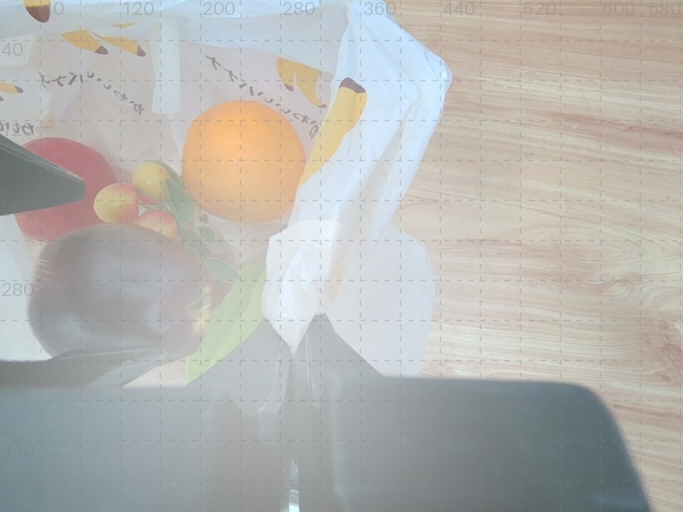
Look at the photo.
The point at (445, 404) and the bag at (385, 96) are 11.0 cm apart.
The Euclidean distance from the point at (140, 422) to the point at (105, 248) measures 18.1 cm.
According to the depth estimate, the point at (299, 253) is 10.9 cm from the camera.
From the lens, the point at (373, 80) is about 13.0 cm away.
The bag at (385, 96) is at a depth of 12.9 cm.
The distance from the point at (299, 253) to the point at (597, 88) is 30.6 cm.
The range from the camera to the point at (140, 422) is 3.2 cm.
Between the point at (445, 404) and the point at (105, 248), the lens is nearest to the point at (445, 404).
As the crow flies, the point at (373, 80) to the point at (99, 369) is 12.2 cm.
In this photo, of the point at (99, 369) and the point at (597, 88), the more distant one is the point at (597, 88).
